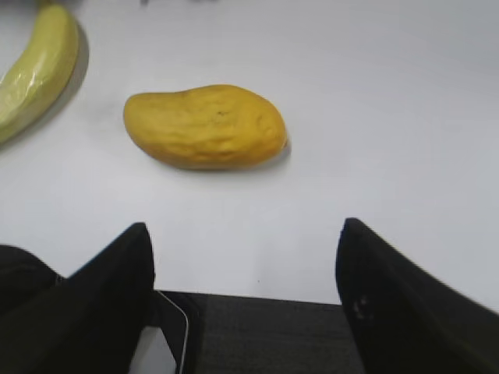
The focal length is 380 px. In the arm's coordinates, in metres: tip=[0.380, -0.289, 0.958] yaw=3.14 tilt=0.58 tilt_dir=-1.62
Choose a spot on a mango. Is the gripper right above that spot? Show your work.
Mango: at (207, 125)
Going straight down, the gripper lands at: (237, 239)
Error right in the picture ≈ -0.020 m
Error up in the picture ≈ 0.075 m
Picture right, in the arm's axes = (cos(yaw), sin(yaw)) = (cos(3.14), sin(3.14)) = (-1.000, 0.002)
Picture up, in the arm's axes = (-sin(yaw), cos(yaw)) = (-0.002, -1.000)
Move = error right × picture right + error up × picture up = -0.020 × (-1.000, 0.002) + 0.075 × (-0.002, -1.000) = (0.020, -0.075) m
New position = tip + move = (0.380, -0.289) + (0.020, -0.075) = (0.400, -0.364) m
Length of the move = √(0.020² + (-0.075)²) = 0.078 m
Lined up (within 0.02 m)? 0.078 ≥ 0.02, so no
